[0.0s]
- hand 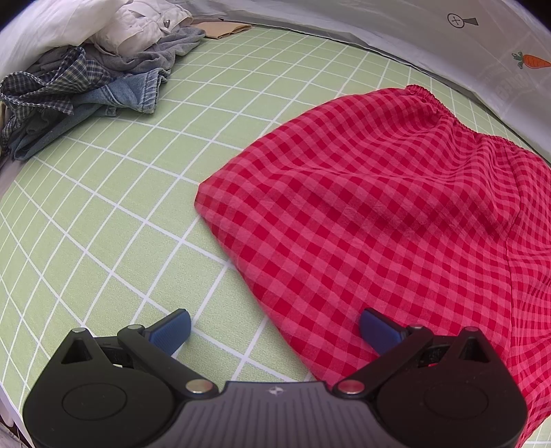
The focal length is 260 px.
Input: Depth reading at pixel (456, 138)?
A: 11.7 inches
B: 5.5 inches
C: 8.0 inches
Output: C
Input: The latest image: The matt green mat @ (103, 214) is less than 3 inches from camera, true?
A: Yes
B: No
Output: B
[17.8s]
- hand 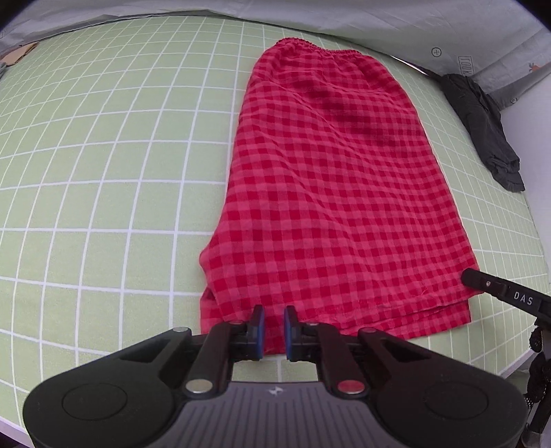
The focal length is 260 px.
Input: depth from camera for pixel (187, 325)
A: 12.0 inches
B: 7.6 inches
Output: B
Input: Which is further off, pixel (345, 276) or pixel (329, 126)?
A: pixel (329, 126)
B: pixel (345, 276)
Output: A
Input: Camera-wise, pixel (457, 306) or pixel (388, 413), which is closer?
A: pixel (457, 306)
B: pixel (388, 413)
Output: B
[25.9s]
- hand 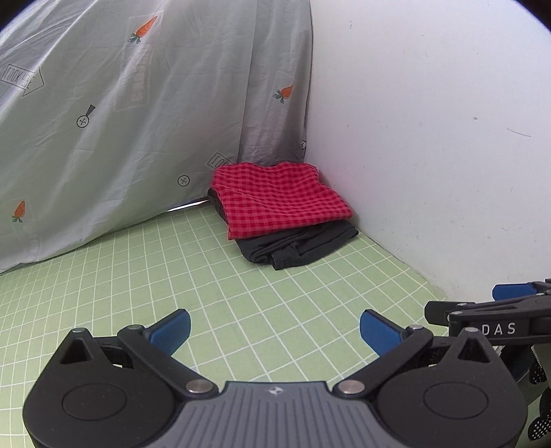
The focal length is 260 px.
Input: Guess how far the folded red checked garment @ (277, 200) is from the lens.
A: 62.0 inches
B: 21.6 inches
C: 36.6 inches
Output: B
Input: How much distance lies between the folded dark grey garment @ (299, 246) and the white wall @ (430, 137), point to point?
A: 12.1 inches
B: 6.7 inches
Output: A
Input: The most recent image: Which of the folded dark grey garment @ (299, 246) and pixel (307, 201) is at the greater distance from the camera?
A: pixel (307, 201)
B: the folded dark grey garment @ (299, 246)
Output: A
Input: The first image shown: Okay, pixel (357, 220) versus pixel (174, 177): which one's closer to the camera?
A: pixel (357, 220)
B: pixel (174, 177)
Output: A
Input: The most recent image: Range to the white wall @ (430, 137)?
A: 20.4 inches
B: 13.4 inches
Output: B
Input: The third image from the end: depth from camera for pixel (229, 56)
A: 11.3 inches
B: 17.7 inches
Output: A
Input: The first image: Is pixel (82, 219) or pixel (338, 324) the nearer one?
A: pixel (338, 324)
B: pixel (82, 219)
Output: A
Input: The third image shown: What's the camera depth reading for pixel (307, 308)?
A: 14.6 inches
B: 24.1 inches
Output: A
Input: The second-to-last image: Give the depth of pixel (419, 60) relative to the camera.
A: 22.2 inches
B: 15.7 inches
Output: B
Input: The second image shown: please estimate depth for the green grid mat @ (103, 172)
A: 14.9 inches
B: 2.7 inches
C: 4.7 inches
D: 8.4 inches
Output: D
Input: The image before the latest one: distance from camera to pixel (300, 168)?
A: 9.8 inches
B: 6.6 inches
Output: A
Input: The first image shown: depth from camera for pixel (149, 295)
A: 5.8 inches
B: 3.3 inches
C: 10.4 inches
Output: A
